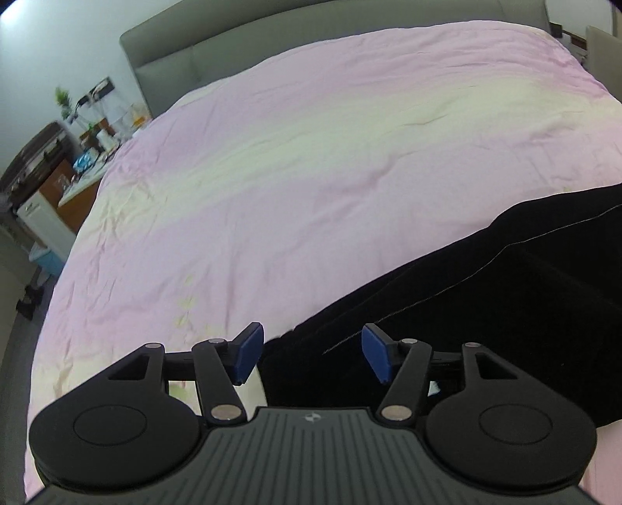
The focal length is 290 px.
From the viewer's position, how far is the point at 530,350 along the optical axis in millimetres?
201

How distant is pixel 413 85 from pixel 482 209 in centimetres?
38.0

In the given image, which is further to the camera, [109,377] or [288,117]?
[288,117]

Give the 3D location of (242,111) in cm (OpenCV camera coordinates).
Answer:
(-17.0, -35.2, 62.0)

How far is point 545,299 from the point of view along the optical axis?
22.0 centimetres

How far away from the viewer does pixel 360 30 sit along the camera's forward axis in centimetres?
78.2

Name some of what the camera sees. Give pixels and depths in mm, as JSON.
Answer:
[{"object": "pink-and-cream bedcover", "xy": [272, 175], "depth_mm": 477}]

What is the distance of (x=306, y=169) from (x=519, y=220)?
33.0 cm

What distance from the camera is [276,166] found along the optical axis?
1.606 feet

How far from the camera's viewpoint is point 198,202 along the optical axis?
49.2 centimetres

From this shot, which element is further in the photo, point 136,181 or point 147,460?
point 136,181

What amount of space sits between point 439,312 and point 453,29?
0.858 meters

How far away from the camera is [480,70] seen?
507 mm

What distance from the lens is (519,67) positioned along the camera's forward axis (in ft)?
1.599

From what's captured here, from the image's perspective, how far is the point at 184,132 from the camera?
0.660 m

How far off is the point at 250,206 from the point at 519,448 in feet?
1.443

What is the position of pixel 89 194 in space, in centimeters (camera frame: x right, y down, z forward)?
(-107.6, -30.3, 105.9)

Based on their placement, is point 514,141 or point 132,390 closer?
point 132,390
